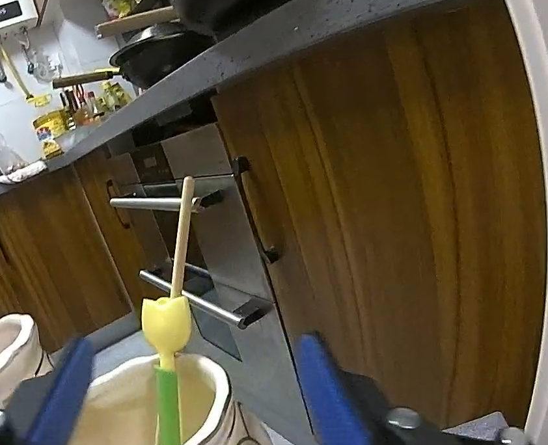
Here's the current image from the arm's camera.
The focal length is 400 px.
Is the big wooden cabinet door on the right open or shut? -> The wooden cabinet door is shut.
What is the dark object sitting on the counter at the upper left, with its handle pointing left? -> It is a black wok or frying pan.
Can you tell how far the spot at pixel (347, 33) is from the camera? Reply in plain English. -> The depth is 30.1 cm.
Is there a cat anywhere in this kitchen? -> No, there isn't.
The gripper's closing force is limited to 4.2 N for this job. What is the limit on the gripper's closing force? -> The closing force is limited to 4.2 N.
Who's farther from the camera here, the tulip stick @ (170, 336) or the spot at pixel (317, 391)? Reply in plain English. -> I think the tulip stick @ (170, 336).
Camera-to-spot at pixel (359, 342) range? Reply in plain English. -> About 48.9 cm from the camera.
